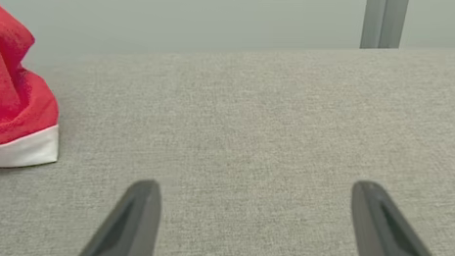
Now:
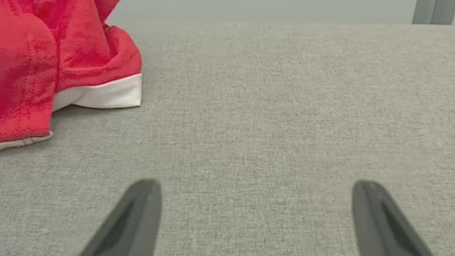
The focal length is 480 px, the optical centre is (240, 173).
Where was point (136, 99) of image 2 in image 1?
[51, 154]
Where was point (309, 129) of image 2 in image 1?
[241, 181]
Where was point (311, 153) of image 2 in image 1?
[242, 210]
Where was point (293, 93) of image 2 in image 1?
[225, 138]
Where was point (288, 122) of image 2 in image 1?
[218, 173]
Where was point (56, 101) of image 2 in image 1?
out of view
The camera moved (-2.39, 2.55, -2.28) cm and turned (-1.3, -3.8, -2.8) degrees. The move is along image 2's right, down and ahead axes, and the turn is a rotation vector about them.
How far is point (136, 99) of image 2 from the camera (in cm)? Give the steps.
Match in image 1: (51, 154)
Lens distortion: small
With the camera's turn undone = (51, 154) rotated by (1.3, 3.8, 2.8) degrees = (88, 135)
Shift in x = 88 - 136 = -48 px
Pixels from centre = 88 - 240 = -152 px
Depth = (focal length · move right - pixels from centre · move ahead) / shift = (480 · (-2.39) - (-152) · (-2.28)) / (-48) = (-1147.2 - 346.56) / (-48) = -1493.76 / (-48) = 31.1 cm
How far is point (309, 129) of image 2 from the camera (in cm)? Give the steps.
Match in image 1: (241, 181)
Lens distortion: small
With the camera's turn undone = (241, 181) rotated by (1.3, 3.8, 2.8) degrees = (273, 171)
Shift in y = 171 - 129 = 42 px
Pixels from centre = 171 - 173 = -2 px
Depth = (focal length · move down - pixels from centre · move ahead) / shift = (480 · 2.55 - (-2) · (-2.28)) / 42 = (1224 - 4.56) / 42 = 1219.44 / 42 = 29.0 cm
